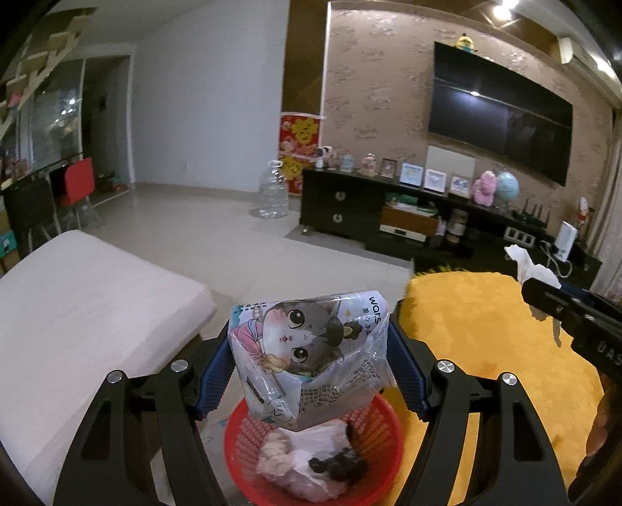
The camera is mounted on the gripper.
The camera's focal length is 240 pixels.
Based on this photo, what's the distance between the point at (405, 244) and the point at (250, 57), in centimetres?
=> 191.3 cm.
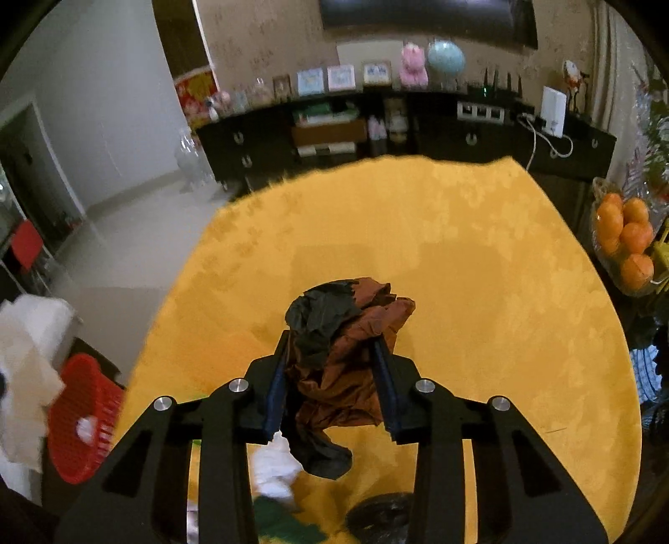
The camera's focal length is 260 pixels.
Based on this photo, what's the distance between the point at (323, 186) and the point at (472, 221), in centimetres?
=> 23.3 cm.
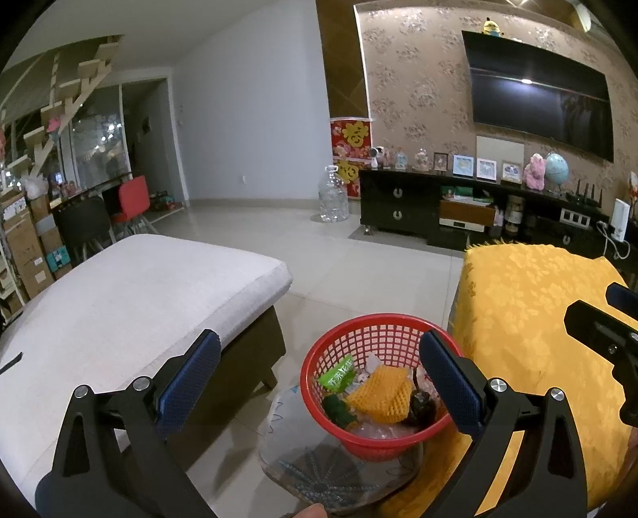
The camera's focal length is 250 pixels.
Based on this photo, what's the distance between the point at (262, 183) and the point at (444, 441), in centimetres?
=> 252.6 cm.
